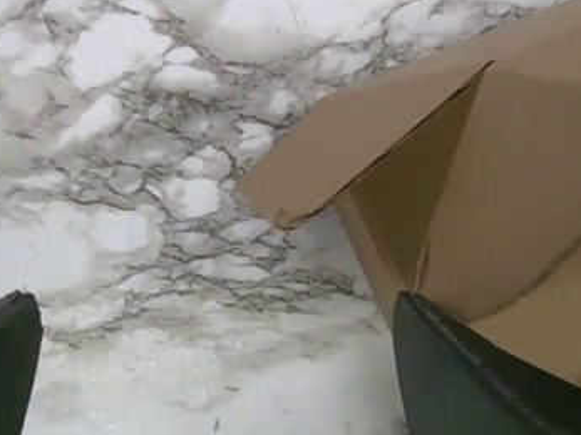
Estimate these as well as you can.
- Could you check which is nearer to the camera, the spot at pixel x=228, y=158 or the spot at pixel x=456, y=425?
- The spot at pixel x=456, y=425
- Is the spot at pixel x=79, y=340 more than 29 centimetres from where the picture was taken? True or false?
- True
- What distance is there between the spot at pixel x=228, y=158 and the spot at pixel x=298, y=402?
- Roughly 13.2 centimetres
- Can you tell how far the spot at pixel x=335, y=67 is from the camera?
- Roughly 40.0 centimetres
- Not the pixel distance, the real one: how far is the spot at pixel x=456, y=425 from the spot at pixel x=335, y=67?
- Roughly 31.6 centimetres
